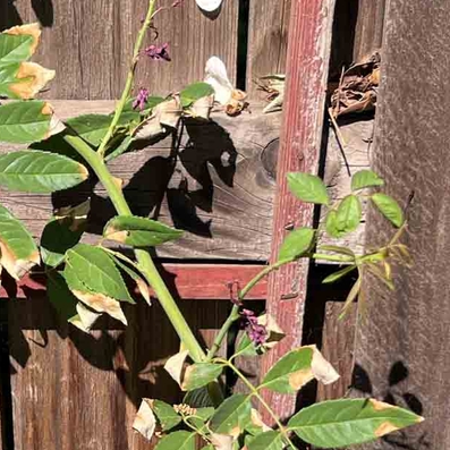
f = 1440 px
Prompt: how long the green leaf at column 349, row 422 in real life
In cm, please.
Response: Around 7.0 centimeters long.

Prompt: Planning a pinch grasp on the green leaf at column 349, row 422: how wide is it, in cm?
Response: Something like 2.5 centimeters.

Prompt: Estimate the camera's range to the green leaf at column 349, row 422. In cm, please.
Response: Roughly 77.0 centimeters from the viewpoint.

